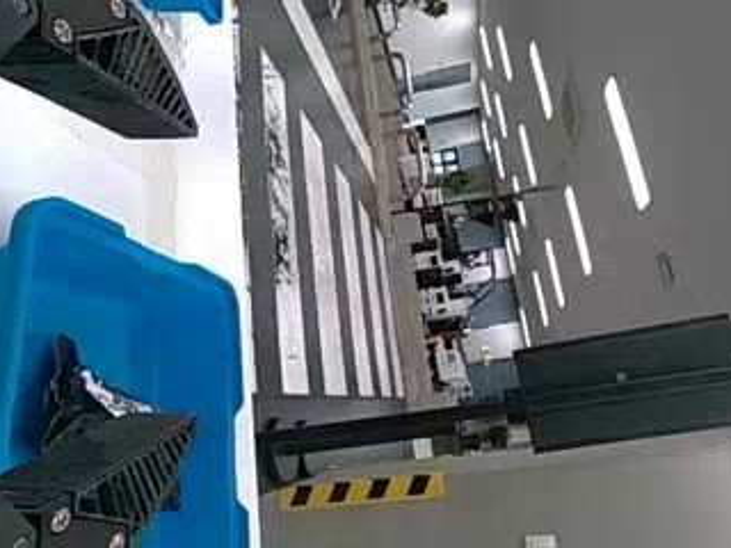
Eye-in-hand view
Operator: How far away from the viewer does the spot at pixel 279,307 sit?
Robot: 111.9 inches.
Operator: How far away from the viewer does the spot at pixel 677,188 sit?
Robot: 144.0 inches.
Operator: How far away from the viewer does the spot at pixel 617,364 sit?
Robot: 61.5 inches.
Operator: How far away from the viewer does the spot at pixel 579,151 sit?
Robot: 232.3 inches.
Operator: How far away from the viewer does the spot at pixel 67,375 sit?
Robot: 13.8 inches.
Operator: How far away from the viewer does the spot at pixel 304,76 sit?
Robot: 168.1 inches.
